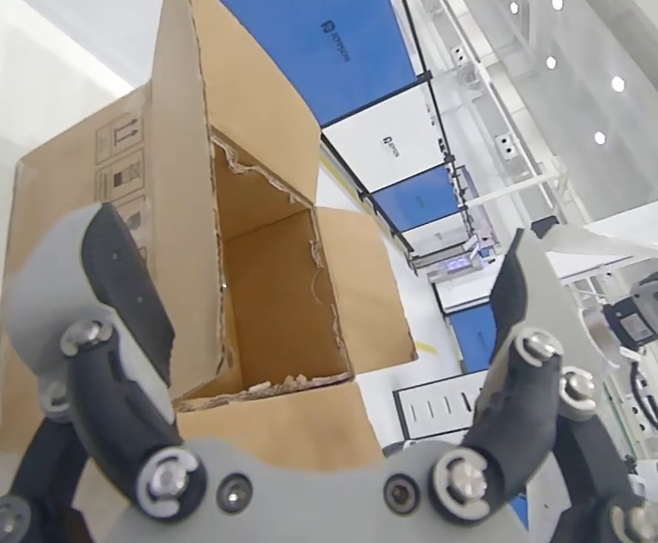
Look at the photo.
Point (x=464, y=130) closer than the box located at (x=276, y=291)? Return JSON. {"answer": false}
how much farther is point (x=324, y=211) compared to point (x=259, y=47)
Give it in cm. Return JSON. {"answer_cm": 15.2}
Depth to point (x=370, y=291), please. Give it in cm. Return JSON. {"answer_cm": 55.9}
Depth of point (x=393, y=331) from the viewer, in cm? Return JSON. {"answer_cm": 55.7}
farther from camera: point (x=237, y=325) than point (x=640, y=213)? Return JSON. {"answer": false}
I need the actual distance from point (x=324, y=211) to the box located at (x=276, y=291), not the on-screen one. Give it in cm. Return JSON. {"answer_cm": 13.0}
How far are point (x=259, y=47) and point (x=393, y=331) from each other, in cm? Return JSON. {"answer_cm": 39.4}
